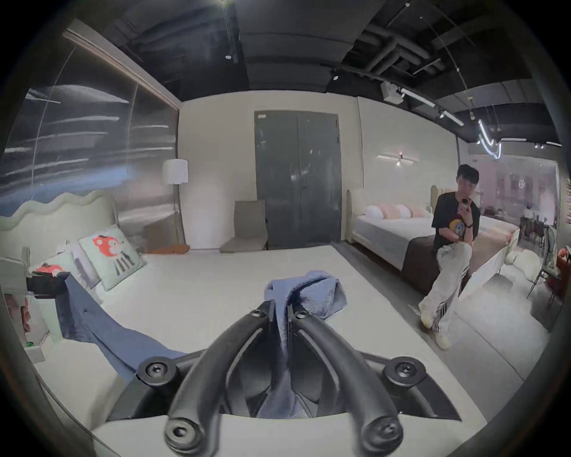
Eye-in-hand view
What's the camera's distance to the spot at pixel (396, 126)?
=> I'd estimate 253cm.
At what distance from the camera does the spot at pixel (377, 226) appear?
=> Approximately 201cm.
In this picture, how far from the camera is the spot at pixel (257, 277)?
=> It's roughly 87cm from the lens.
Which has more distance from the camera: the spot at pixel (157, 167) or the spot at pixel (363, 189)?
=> It would be the spot at pixel (363, 189).
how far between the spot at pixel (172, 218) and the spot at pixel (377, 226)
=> The distance is about 297cm.
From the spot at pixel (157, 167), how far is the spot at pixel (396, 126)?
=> 432cm or so.
